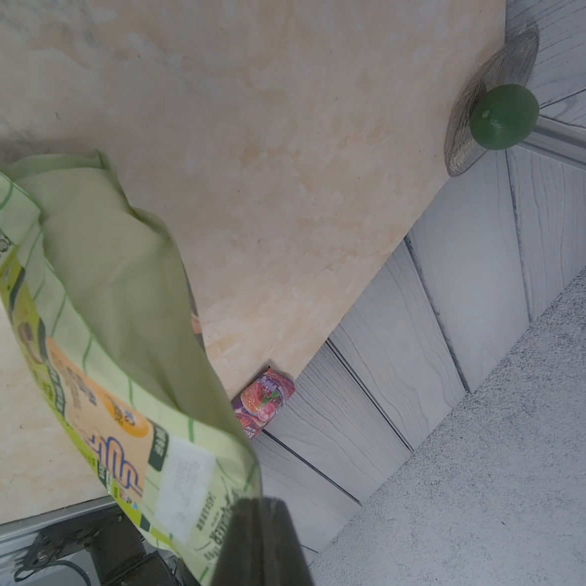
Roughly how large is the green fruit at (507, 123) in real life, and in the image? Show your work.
Real size ~ 6.8 cm
Opposite edges: (487, 92), (520, 141)
Apparent size = sqrt((520 - 487)**2 + (141 - 92)**2) = 59 px
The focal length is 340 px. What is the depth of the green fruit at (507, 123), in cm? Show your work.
Depth = focal length * real size / apparent size = 340 * 6.8 / 59 = 39.2 cm
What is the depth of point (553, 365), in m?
0.498
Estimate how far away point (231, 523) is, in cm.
8.2
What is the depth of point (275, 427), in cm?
69.2
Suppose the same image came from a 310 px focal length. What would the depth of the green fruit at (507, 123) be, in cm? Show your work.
Depth = focal length * real size / apparent size = 310 * 6.8 / 59 = 35.7 cm
